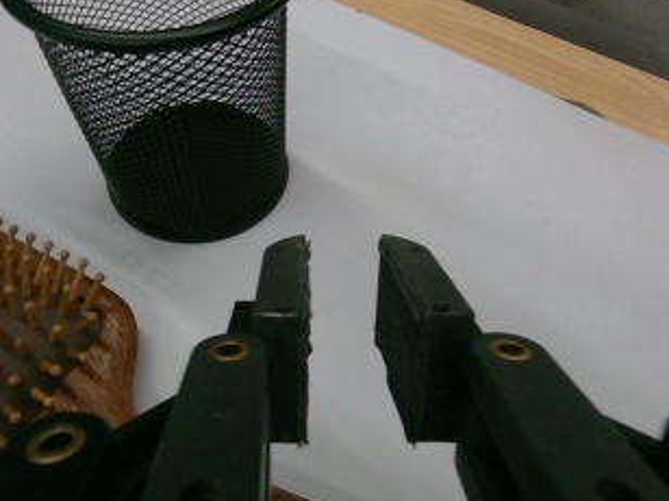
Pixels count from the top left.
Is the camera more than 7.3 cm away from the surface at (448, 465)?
Yes.
